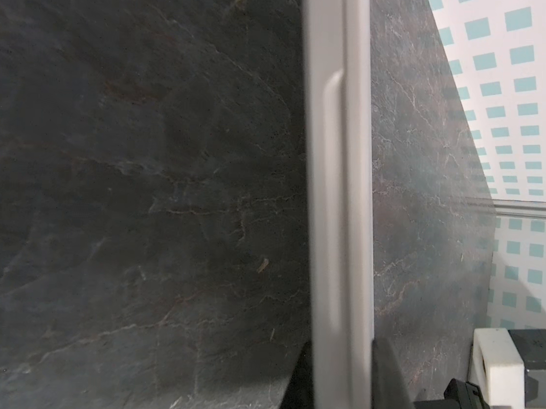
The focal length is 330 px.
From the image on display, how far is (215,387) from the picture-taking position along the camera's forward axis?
174 millimetres

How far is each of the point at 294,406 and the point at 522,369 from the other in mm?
182

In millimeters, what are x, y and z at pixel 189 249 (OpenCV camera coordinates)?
(-35, 18, 158)

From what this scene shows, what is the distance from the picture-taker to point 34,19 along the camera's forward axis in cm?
11.6

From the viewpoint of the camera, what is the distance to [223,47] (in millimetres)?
161

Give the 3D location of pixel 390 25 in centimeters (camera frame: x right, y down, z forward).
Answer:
(10.9, -15.8, 28.0)

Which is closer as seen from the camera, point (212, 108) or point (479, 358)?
point (212, 108)

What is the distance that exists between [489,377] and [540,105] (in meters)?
0.487

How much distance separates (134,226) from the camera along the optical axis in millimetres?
142

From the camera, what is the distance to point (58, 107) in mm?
122

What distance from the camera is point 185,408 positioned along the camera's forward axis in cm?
16.3

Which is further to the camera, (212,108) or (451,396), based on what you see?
(451,396)

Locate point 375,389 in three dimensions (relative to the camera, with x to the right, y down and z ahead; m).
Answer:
(0.020, 0.033, 0.063)

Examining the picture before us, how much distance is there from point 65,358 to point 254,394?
0.096 m

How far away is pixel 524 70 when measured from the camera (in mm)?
412

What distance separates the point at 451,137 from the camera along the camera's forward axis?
437 millimetres

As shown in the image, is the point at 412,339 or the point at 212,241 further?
the point at 412,339

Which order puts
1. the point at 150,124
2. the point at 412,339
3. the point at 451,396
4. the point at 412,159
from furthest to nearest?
1. the point at 412,339
2. the point at 412,159
3. the point at 451,396
4. the point at 150,124

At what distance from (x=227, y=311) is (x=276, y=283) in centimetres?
3.3

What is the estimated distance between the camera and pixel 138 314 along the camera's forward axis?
146 millimetres

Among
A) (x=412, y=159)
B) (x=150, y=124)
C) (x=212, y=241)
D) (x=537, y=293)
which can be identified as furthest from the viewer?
(x=537, y=293)

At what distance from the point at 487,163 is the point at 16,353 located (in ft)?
2.543

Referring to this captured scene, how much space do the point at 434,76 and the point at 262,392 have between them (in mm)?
370
